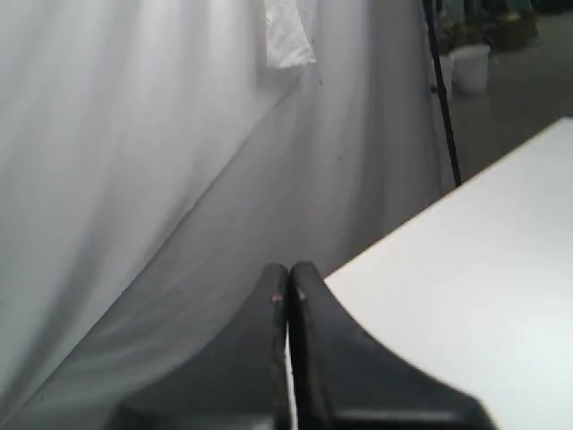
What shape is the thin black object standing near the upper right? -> It is long, thin and straight, like a pole.
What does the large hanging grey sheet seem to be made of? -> Fabric or cloth
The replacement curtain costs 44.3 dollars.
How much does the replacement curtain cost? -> The replacement curtain costs 44.3 dollars.
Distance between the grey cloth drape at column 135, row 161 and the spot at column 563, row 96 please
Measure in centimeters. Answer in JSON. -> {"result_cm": 157}
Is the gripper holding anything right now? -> No, the dark gripper fingers don't appear to be holding anything.
